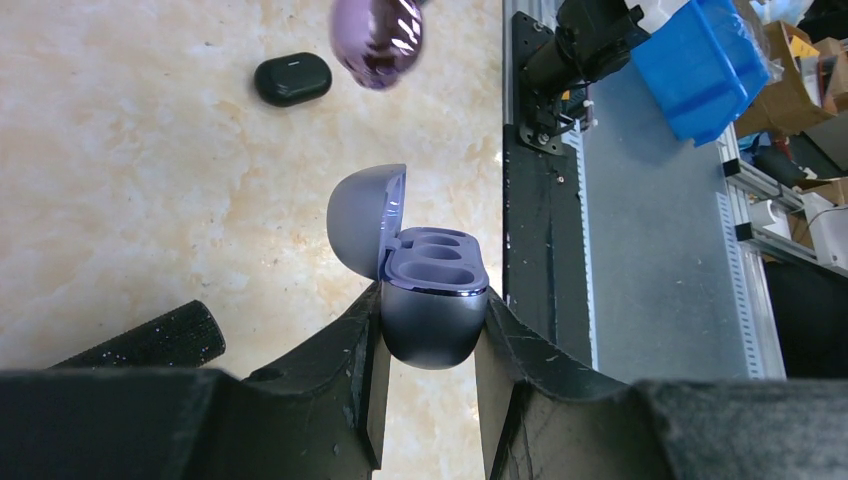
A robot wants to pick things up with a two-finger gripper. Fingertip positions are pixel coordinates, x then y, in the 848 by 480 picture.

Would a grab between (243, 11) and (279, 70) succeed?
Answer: No

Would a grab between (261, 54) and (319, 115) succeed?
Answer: Yes

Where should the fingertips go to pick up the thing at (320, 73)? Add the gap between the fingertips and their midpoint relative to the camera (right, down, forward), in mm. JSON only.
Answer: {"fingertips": [[275, 55], [310, 114]], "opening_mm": 58, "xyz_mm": [-117, -131, 365]}

